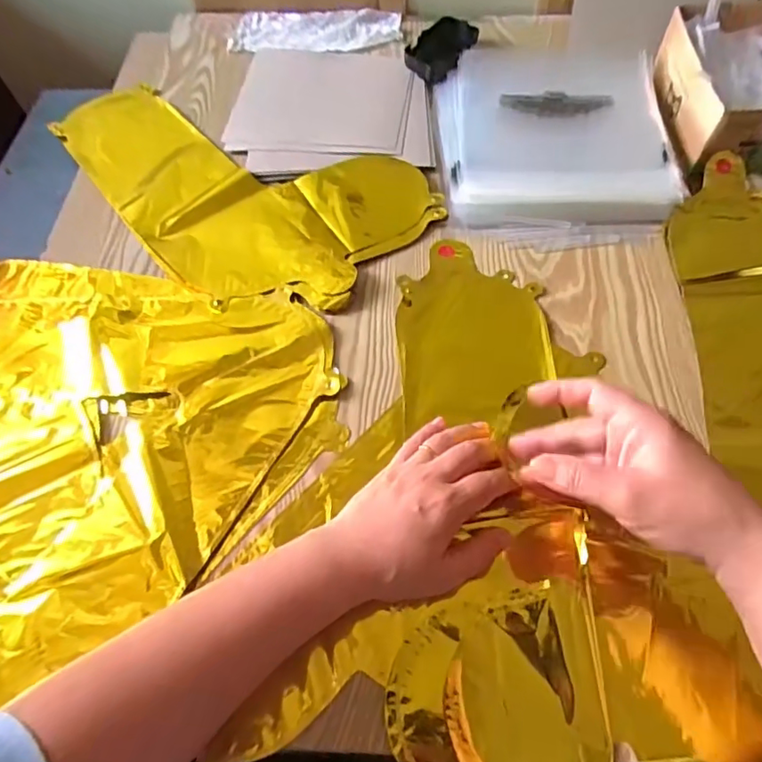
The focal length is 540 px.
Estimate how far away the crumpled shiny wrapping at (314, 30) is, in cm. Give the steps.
Endpoints: (230, 34), (401, 28)
True size ≈ 22.5 cm
Size in pixels = √((401 − 230)² + (34 − 28)²) = 171 px
Depth = focal length × true size / size in pixels = 540 × 22.5 / 171 = 71.1 cm
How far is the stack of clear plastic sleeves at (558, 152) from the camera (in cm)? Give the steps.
Endpoints: (433, 137), (668, 137)
True size ≈ 24.8 cm
Size in pixels = 668 − 433 = 235 px
Depth = focal length × true size / size in pixels = 540 × 24.8 / 235 = 57.0 cm
